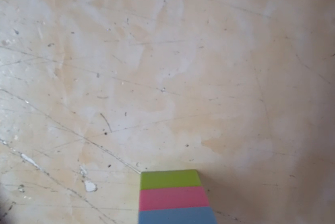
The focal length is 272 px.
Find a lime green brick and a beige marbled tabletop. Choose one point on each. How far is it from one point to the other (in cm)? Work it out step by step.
Lime green brick: pixel (169, 179), depth ≈ 14.1 cm
Beige marbled tabletop: pixel (39, 78), depth ≈ 13.0 cm
Offset in the image plane ≈ 7.7 cm
Depth offset = 14.1 - 13.0 = 1.1 cm
Total distance = √(offset in the image plane² + depth offset²) = √(7.7² + 1.1²) = 7.8 cm
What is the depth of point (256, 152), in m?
0.154
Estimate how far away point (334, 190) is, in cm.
16.8
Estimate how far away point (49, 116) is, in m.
0.136
